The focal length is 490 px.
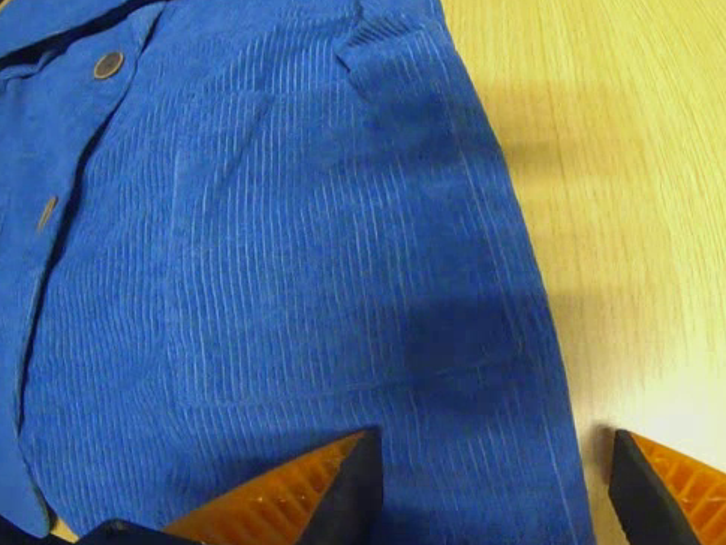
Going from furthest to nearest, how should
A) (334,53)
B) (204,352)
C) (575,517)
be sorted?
(334,53), (204,352), (575,517)

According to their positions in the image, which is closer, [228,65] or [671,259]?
[671,259]

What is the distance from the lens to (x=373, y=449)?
0.133 meters

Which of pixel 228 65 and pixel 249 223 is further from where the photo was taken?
pixel 228 65

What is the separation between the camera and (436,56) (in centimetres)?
17.8

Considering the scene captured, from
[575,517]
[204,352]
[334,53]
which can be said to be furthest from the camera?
[334,53]

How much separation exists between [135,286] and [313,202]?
7.9 centimetres

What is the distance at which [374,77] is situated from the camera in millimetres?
181

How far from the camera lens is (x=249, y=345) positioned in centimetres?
15.4

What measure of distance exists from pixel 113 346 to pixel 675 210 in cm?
21.7

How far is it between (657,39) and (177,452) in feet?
0.926

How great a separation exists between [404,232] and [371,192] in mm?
21

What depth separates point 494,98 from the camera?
0.176m

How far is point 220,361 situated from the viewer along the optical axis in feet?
0.504

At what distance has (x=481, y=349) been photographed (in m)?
0.140

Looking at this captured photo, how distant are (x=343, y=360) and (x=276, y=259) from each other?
0.046 meters

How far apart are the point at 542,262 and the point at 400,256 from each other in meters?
0.047

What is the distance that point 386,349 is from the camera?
0.477 feet

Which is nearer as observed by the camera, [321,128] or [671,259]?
[671,259]

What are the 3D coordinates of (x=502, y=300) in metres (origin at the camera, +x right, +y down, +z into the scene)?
(0.043, 0.010, 0.143)

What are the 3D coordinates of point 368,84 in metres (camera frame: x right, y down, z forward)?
(-0.001, -0.086, 0.181)

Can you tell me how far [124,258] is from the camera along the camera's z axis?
176mm

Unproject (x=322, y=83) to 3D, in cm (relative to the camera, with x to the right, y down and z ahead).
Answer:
(-2.1, -9.0, 19.0)
